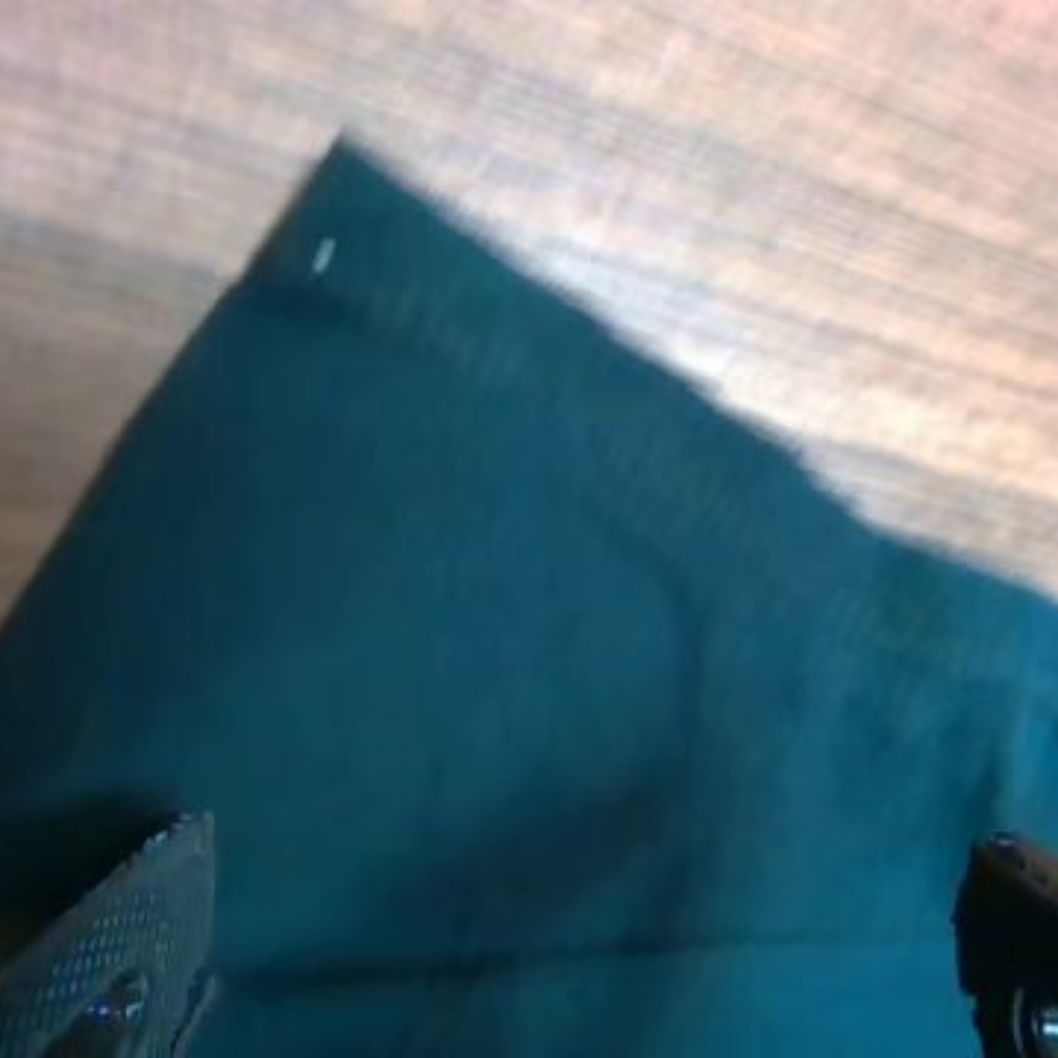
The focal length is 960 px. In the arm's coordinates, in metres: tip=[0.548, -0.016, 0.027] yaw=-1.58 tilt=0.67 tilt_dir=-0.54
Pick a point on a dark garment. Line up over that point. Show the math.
Dark garment: at (601, 730)
Where the gripper would land: (497, 814)
Offset right in the picture ≈ 0.014 m
Offset up in the picture ≈ 0.011 m
Picture right, in the arm's axes = (cos(yaw), sin(yaw)) = (cos(-1.58), sin(-1.58)) = (-0.009, -1.000)
Picture up, in the arm's axes = (-sin(yaw), cos(yaw)) = (1.000, -0.009)
Move = offset right × picture right + offset up × picture up = 0.014 × (-0.009, -1.000) + 0.011 × (1.000, -0.009) = (0.011, -0.014) m
Target = tip + move = (0.548, -0.016) + (0.011, -0.014) = (0.559, -0.030) m
Distance to move = √(0.011² + (-0.014)²) = 0.018 m
Already lined up (within 0.02 m)? 0.018 < 0.02, so yes
